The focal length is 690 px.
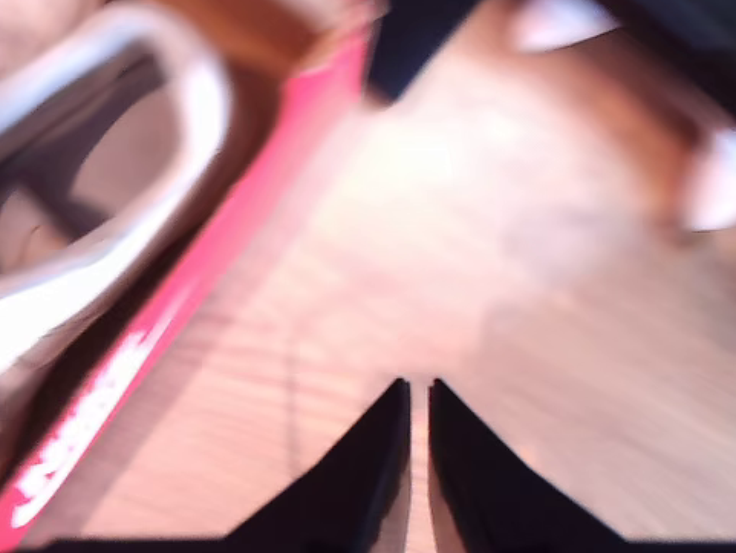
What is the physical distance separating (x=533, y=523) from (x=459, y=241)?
0.267 m

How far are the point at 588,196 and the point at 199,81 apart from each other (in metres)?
0.206

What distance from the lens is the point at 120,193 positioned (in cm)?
31.9

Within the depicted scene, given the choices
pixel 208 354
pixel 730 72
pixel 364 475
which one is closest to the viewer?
pixel 364 475

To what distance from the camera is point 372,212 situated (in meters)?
0.340

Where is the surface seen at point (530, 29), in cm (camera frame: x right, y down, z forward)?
(8.0, -12.1, 33.5)

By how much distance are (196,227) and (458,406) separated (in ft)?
0.550

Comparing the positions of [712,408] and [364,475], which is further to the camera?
[712,408]

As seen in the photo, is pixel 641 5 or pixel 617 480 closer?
pixel 641 5

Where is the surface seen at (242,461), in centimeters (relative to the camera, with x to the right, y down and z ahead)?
(-5.6, 8.4, 32.2)

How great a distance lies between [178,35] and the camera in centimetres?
24.4

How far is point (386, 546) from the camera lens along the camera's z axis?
0.100m

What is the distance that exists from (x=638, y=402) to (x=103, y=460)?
0.828 ft

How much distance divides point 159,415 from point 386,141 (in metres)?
0.166

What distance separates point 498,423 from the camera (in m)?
0.336

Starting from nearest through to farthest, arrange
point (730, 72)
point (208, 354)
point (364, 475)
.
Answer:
1. point (364, 475)
2. point (730, 72)
3. point (208, 354)

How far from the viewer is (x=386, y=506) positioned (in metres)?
0.097

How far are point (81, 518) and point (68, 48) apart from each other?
195 mm

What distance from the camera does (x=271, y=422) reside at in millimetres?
325

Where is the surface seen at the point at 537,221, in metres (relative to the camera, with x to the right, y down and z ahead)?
(0.086, -0.028, 0.349)

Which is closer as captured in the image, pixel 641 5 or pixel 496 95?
pixel 641 5

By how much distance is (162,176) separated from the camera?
0.834ft

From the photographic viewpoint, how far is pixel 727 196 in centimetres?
33.0
